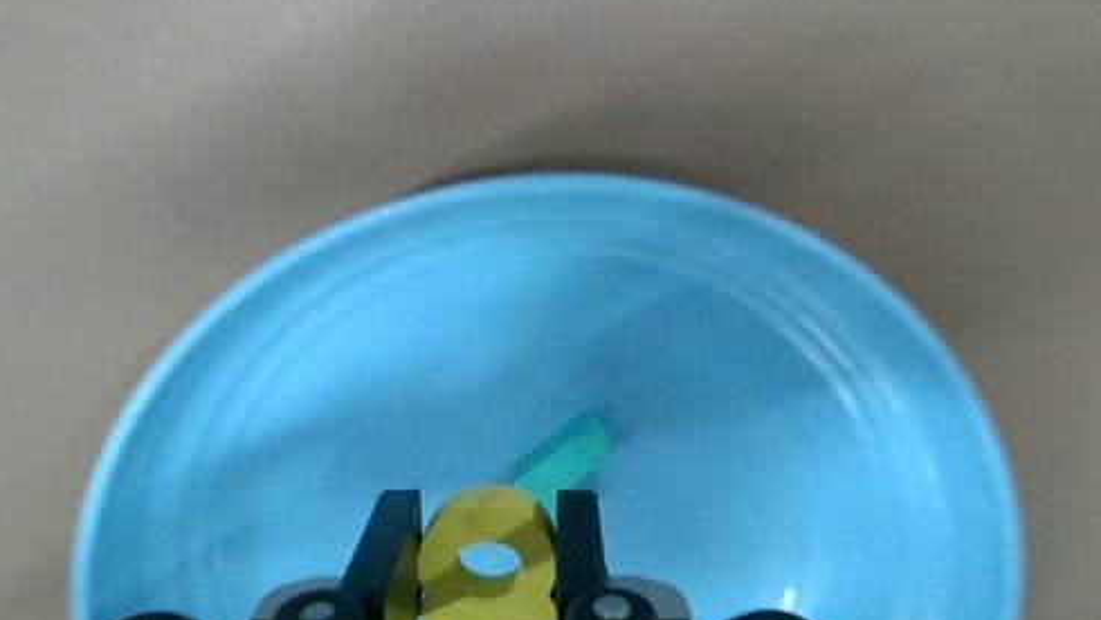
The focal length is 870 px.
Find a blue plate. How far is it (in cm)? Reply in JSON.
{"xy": [805, 466], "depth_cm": 19.4}
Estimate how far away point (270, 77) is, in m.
0.176
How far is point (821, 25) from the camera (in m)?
0.179
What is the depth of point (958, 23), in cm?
18.1
